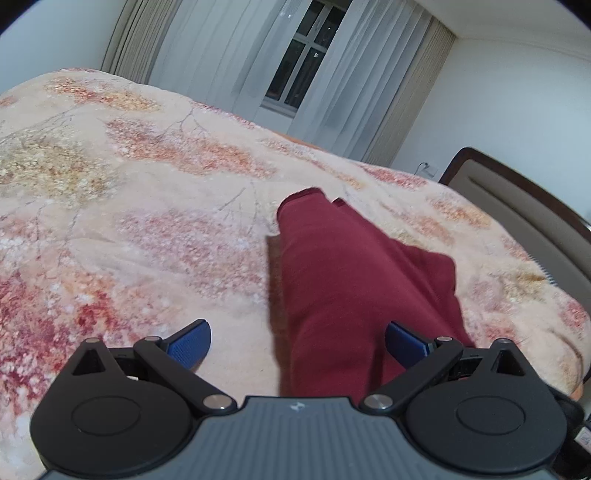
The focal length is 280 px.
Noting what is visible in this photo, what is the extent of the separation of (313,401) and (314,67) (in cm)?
347.3

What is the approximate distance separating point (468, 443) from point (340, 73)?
2883 millimetres

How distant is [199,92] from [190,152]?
89.40 inches

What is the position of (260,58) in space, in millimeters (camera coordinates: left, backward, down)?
(349, -2035, -1822)

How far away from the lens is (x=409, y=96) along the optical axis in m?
2.43

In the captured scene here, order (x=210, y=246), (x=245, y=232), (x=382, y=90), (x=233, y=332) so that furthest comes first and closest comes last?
1. (x=382, y=90)
2. (x=245, y=232)
3. (x=210, y=246)
4. (x=233, y=332)

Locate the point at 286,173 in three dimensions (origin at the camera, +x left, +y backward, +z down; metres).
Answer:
(0.022, -0.480, -0.149)

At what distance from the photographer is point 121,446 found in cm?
3.7

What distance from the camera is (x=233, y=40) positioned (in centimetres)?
185.3

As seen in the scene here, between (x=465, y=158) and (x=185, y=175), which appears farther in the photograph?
(x=465, y=158)

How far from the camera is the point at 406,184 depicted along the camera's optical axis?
83.7 cm

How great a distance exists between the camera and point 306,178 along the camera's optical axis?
1.629ft

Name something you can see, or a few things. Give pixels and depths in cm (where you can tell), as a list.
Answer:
- bed [147, 192]: 25.6 cm
- brown headboard [517, 192]: 129.8 cm
- dark window [299, 62]
- dark red garment [343, 280]

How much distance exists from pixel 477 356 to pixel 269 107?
9.442ft

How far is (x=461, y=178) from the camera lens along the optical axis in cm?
175.7

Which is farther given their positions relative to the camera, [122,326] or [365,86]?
[365,86]

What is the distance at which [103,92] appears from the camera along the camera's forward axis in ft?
1.28

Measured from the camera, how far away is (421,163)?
2.41 meters
